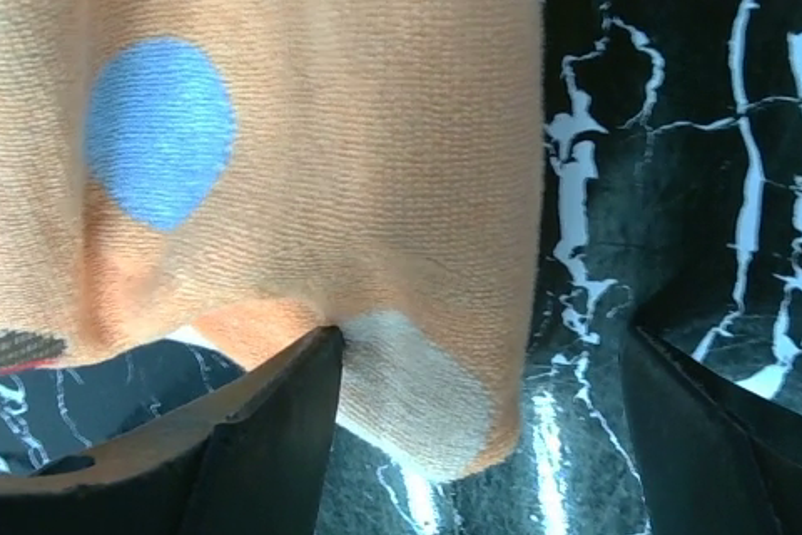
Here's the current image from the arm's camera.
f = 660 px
The left/right displacement of the towel at (243, 74) relative to the tool tip is 4.7 cm left.
The along-axis distance from the fingertips to the towel at (243, 74) works out to 3.1 cm.
